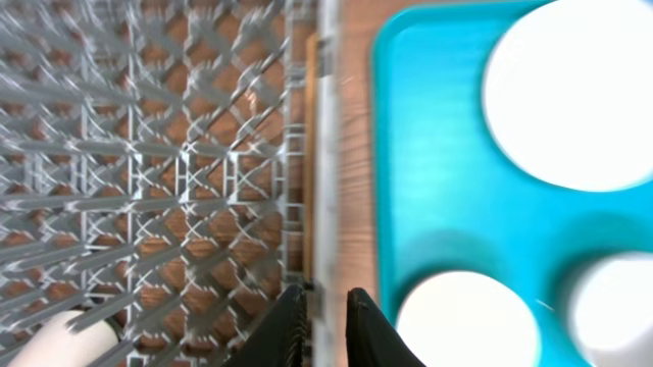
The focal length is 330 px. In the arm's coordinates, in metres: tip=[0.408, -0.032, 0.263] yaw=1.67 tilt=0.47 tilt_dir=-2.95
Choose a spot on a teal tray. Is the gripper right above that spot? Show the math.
Teal tray: pixel (472, 217)
Where the gripper would land: (338, 219)
Error right in the image ≈ 0.141 m
Error up in the image ≈ 0.004 m
Image right, in the arm's axes = (cos(yaw), sin(yaw)) = (cos(1.67), sin(1.67)) = (-0.099, 0.995)
Image up, in the arm's axes = (-sin(yaw), cos(yaw)) = (-0.995, -0.099)
Move = error right * image right + error up * image up = 0.141 * (-0.099, 0.995) + 0.004 * (-0.995, -0.099) = (-0.018, 0.140) m
Goal = tip + move = (0.408, -0.032) + (-0.018, 0.140) = (0.390, 0.108) m
Length of the move = sqrt((-0.018)^2 + 0.140^2) = 0.141 m
Lined up (within 0.02 m)? 0.141 >= 0.02, so no
